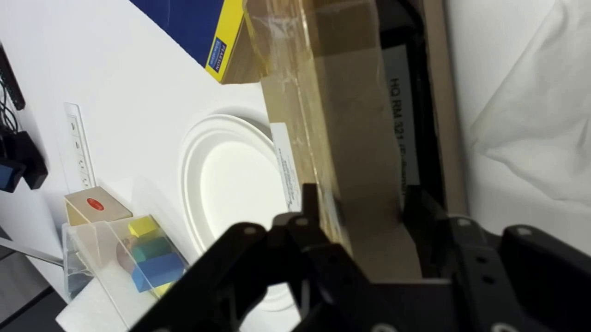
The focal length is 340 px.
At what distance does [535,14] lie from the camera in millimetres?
174

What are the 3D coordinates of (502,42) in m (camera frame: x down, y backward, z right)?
(-0.070, -0.189, 0.114)

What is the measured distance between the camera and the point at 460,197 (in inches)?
8.46

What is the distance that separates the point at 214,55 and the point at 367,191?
0.196 metres

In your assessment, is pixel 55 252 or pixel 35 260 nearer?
pixel 55 252

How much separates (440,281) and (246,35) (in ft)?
0.764

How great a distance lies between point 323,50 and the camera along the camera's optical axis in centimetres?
13.3

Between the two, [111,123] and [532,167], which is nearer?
[532,167]

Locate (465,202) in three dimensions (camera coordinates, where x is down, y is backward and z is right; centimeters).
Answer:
(2.3, -22.4, 11.1)

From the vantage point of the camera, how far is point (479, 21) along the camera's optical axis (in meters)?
0.194

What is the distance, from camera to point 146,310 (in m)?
0.433

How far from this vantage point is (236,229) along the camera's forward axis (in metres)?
0.118

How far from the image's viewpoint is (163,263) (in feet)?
1.600

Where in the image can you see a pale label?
(401, 115)

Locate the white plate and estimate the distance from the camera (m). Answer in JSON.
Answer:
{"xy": [240, 185], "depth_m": 0.373}

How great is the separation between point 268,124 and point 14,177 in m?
0.923

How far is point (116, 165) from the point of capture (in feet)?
1.931

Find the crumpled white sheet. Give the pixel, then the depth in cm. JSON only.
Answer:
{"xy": [545, 133], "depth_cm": 18.5}

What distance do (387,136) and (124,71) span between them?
0.454 meters

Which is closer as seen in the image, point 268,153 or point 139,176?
point 268,153
